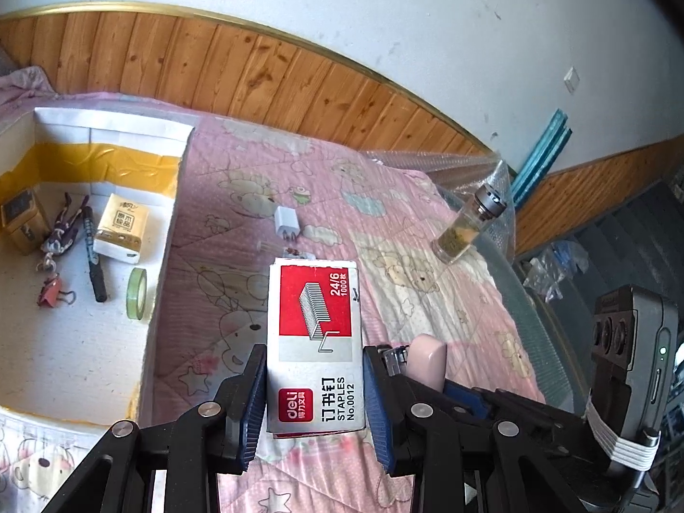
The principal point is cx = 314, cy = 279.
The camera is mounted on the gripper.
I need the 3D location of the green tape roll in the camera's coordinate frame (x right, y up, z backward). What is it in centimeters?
(-15.1, -0.8, -22.2)
